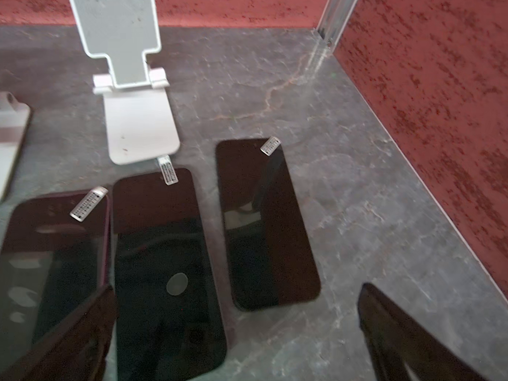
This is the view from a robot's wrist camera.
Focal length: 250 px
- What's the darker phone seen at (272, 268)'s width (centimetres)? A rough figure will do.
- 7 cm
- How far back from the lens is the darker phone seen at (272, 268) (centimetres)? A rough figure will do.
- 20 cm
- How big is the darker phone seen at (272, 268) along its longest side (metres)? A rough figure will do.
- 0.15 m
